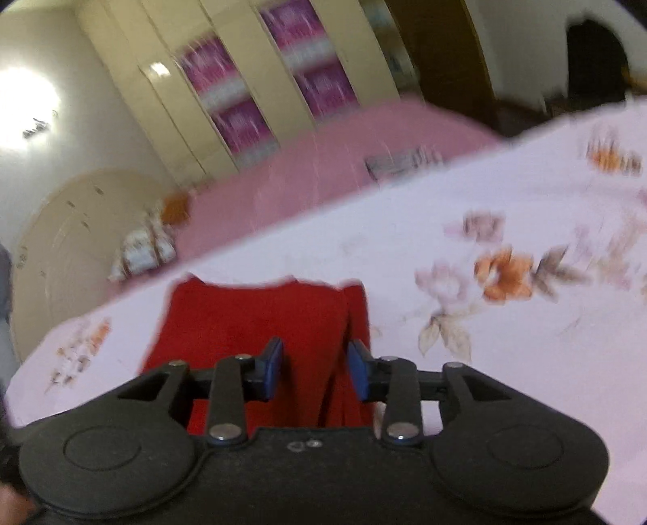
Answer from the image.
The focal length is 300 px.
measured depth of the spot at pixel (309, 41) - 1.78 m
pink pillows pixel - can't see any pink pillows
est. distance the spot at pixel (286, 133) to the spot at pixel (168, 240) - 1.43 m
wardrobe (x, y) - (227, 105)
